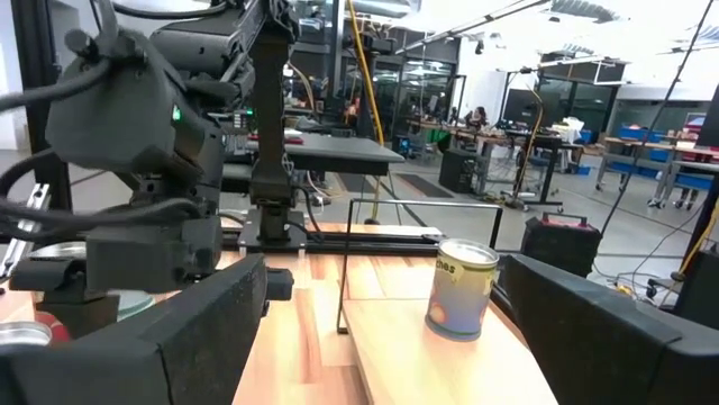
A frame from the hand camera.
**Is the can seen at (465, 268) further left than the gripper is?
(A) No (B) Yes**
A

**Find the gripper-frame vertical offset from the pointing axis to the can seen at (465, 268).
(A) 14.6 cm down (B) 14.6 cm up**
A

